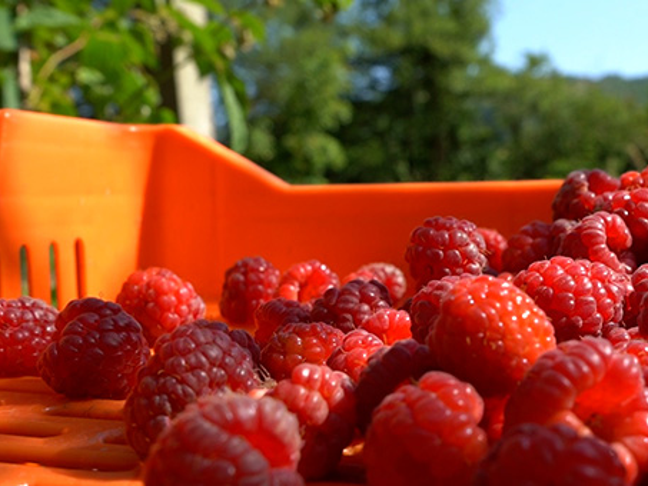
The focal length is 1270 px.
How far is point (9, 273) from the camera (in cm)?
28.0
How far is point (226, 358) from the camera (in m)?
0.208
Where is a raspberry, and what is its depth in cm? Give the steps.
Location: (185, 378)
Edge pixels: (126, 426), (232, 339)
Apparent size = √((232 - 126)² + (426 - 339)²) = 137 px
Actual size ≈ 2.2 cm
Depth = focal length · actual size / apparent size = 1270 · 2.2 / 137 = 20.4 cm
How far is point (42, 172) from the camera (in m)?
0.287
